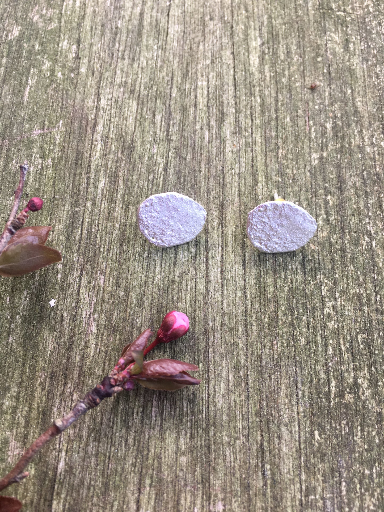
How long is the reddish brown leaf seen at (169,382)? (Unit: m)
~0.01 metres
